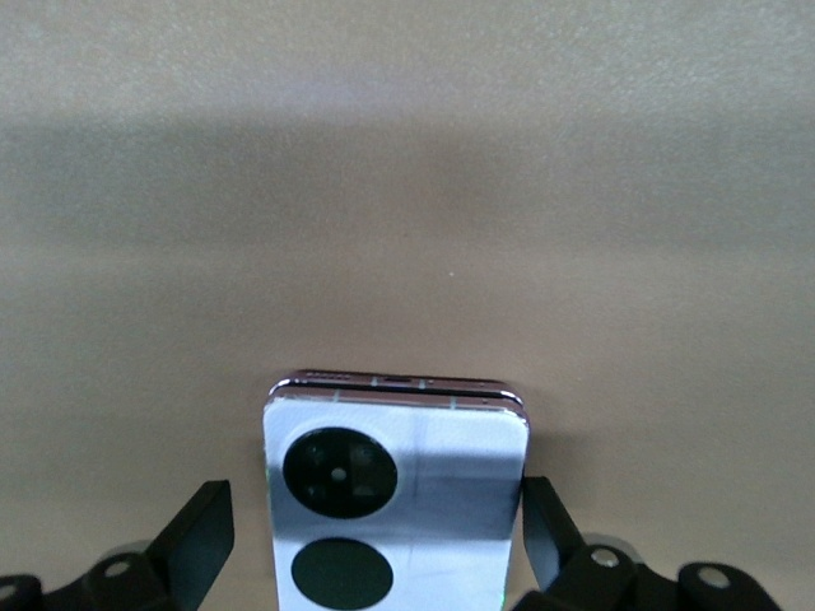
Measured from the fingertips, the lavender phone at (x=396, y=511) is 0.9 inches away.
